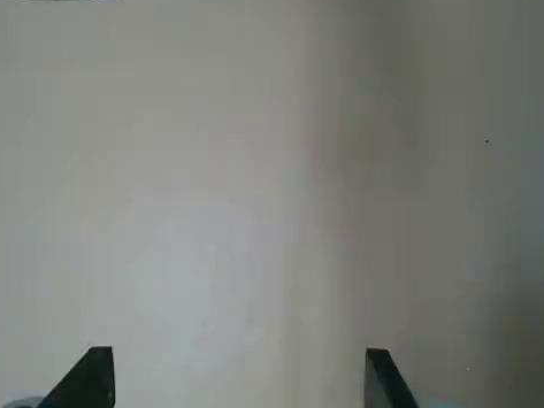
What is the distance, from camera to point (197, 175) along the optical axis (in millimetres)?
576

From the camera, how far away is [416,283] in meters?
0.59

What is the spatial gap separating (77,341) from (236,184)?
0.30 meters

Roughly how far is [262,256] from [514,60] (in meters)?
0.40

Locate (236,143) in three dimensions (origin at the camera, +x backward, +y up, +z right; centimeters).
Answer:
(-57.3, 7.8, -4.6)

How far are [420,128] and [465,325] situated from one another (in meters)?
0.27

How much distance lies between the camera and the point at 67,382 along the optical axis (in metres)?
0.11

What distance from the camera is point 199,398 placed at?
1.971ft

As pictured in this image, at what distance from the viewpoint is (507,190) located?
0.58m

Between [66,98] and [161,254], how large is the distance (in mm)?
236

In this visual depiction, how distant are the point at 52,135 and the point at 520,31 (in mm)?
607

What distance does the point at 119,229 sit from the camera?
1.911 ft

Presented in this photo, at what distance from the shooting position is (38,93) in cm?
56.9

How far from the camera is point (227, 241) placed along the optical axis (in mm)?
583

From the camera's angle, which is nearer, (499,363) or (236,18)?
(236,18)

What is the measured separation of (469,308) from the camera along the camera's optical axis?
23.21 inches

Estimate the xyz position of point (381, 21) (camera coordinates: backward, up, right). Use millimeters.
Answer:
(-560, 228, 136)

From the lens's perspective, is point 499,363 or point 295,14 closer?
point 295,14

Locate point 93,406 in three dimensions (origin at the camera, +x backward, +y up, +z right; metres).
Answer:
(-0.125, -0.058, -0.051)

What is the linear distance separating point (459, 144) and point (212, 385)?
456 millimetres
